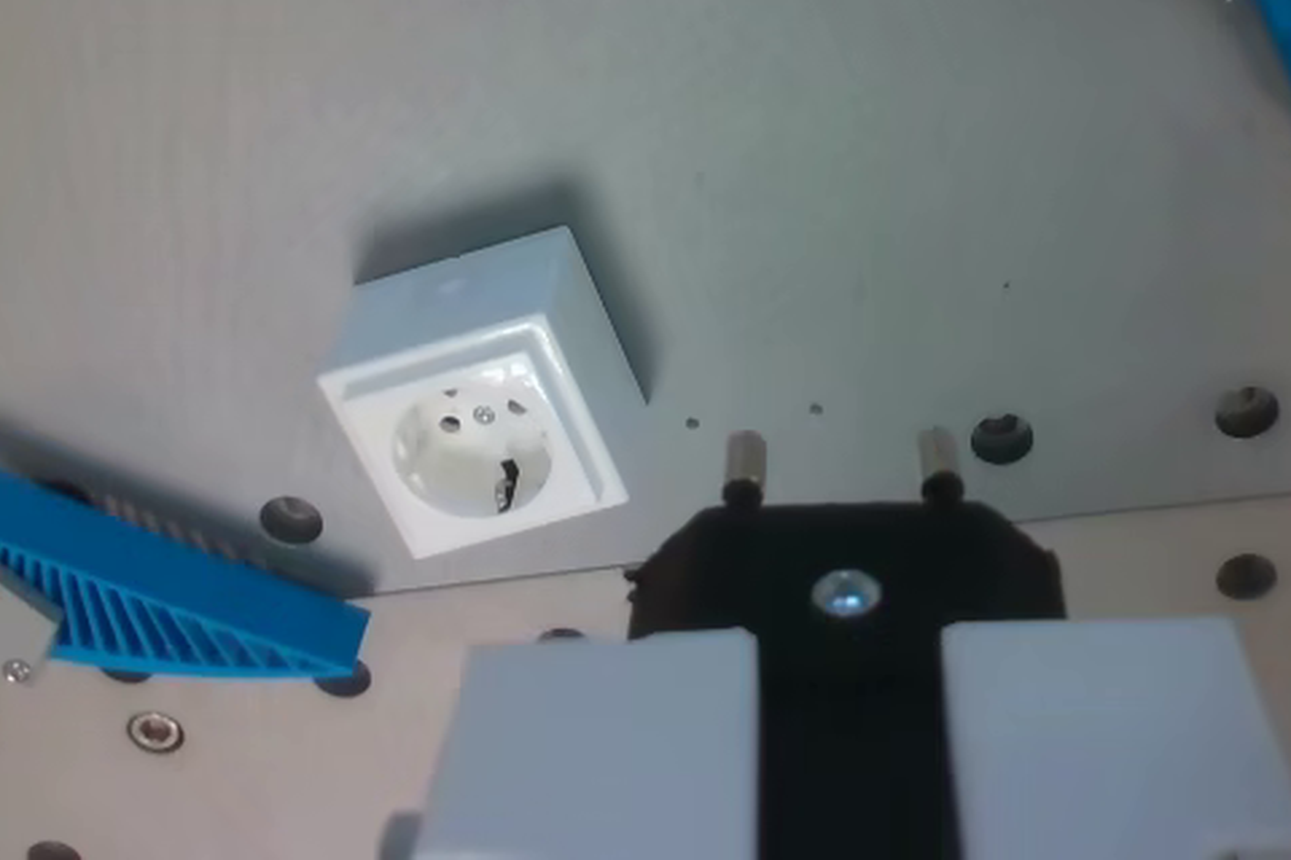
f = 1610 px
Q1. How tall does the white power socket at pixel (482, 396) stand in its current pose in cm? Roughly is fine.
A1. Its top is 5 cm up.

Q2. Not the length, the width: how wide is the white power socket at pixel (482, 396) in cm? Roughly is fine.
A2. 8 cm wide.

